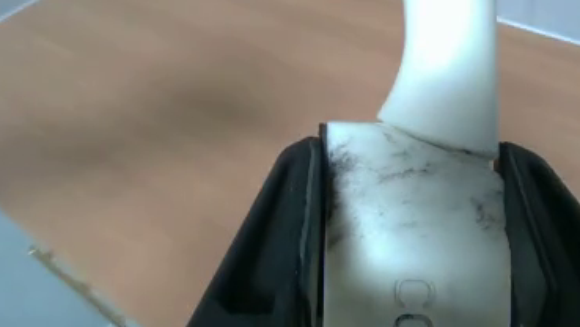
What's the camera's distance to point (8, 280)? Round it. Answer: 116 cm
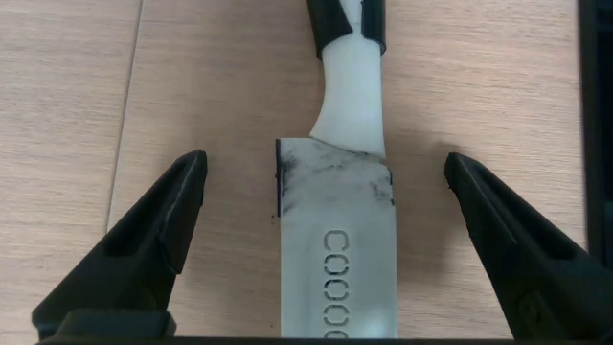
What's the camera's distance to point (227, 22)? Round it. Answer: 17 cm
